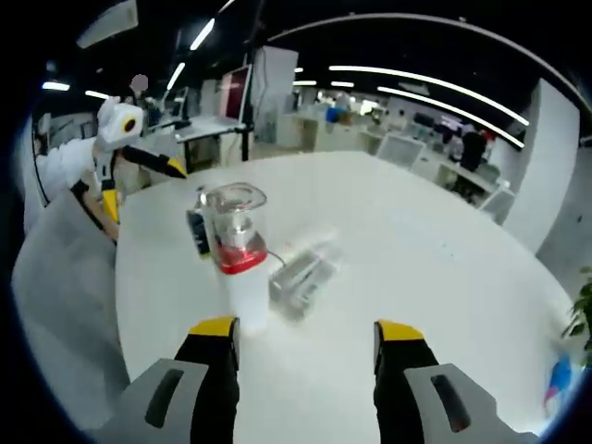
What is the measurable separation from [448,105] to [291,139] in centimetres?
347.5

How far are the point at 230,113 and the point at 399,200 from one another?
72.7 cm

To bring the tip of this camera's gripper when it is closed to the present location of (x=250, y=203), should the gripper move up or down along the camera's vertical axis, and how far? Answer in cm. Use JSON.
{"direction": "up", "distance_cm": 7.2}

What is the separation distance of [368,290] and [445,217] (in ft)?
1.51

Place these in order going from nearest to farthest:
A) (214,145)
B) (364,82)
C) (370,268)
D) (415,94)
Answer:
(370,268) → (214,145) → (415,94) → (364,82)

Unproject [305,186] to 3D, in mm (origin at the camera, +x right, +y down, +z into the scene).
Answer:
(-3, -126, 548)

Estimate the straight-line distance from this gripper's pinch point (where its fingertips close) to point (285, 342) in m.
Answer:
0.11

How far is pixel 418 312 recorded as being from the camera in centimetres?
24.5

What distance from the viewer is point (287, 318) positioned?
0.739 ft

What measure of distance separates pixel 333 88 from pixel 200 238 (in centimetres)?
485.1

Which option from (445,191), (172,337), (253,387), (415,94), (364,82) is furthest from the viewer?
(364,82)

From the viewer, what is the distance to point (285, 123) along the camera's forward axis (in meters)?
3.41

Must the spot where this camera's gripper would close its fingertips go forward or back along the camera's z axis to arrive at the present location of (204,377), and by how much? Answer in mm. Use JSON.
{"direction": "back", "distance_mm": 79}

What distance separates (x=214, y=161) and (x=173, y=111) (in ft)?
3.36

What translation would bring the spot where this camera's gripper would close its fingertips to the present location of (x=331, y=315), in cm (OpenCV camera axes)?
(2.1, 5.5, 10.8)

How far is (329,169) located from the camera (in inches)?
27.68

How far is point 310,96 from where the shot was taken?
3965 millimetres

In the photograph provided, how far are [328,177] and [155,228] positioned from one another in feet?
1.74

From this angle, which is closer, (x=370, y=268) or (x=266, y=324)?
(x=266, y=324)

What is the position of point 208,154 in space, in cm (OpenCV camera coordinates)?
(-123.7, -95.7, 211.7)

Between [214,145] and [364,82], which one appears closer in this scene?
[214,145]

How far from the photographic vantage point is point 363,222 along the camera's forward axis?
16.87 inches

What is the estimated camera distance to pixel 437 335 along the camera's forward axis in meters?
0.21

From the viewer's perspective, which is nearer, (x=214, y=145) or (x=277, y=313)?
(x=277, y=313)

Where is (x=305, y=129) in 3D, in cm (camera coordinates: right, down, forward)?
(-1.9, -190.0, 331.0)

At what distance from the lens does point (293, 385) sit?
0.16 m

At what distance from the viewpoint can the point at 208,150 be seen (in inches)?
82.17
